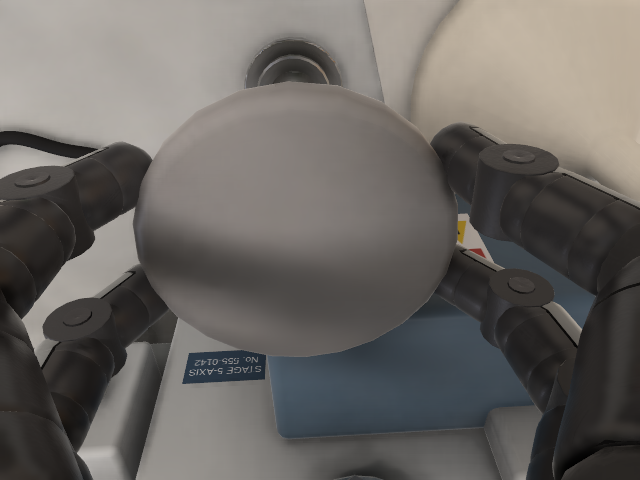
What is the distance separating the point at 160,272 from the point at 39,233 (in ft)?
0.137

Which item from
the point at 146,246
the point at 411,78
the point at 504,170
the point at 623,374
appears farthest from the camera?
the point at 411,78

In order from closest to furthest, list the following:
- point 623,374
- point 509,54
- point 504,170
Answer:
point 623,374 → point 504,170 → point 509,54

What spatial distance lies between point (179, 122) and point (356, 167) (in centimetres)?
20.5

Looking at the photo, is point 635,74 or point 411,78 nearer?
point 635,74

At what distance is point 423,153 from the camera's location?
11.3 cm

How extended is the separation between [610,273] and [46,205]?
0.336 ft

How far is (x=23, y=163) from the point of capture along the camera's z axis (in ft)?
0.982

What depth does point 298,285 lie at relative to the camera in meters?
0.134

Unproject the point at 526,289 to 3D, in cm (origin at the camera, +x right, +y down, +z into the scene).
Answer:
(5.2, 1.3, 12.4)

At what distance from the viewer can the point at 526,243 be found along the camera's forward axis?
0.314 ft

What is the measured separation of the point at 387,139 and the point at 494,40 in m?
0.164

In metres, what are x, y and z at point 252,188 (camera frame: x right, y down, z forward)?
(-0.016, -0.012, 0.115)

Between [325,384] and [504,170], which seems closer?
[504,170]

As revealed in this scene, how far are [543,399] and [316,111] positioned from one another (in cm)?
7.9

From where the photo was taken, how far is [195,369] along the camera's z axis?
0.896 ft

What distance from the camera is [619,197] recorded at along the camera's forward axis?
0.283 feet

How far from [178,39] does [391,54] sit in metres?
0.116

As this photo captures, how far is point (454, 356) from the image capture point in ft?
0.668

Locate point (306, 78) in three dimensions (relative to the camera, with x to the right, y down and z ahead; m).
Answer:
(-0.007, -0.083, 0.251)

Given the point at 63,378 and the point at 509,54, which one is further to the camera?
the point at 509,54

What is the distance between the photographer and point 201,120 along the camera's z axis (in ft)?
0.351

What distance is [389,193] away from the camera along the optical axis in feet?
0.388
